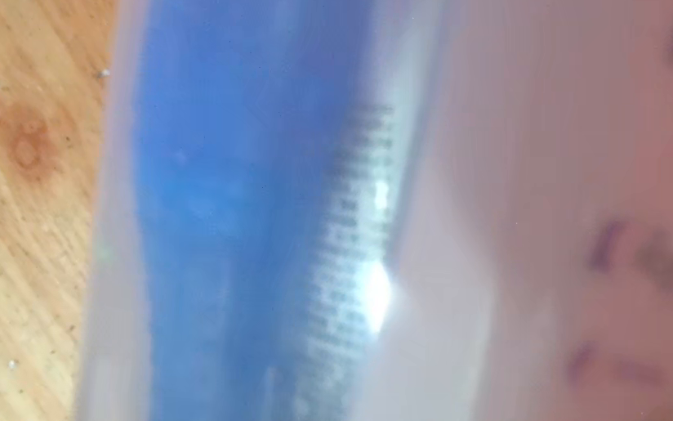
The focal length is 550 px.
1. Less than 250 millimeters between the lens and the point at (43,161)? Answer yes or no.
Yes.
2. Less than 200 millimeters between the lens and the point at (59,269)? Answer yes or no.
Yes.
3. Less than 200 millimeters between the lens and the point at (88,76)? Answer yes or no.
Yes.
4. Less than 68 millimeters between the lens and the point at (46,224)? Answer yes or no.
No.
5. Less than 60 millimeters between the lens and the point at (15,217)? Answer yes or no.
No.
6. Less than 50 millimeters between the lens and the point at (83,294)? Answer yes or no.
No.
